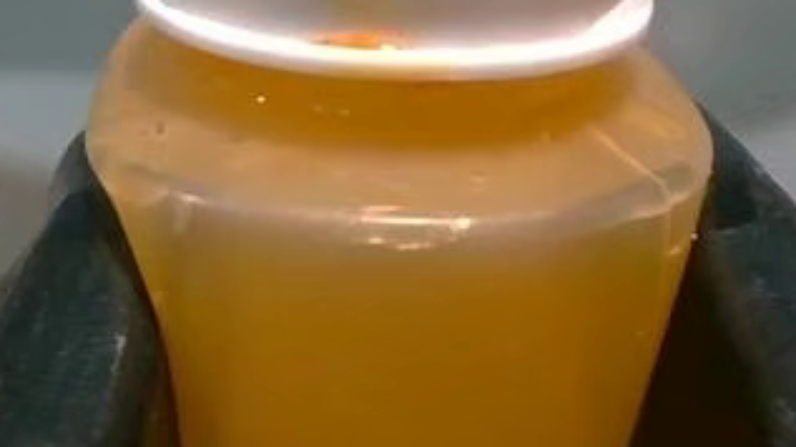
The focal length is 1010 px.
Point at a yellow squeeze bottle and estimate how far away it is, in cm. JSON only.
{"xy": [398, 154], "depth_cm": 6.0}
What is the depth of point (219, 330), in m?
0.062
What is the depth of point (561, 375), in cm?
6.3
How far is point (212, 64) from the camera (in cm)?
6.4
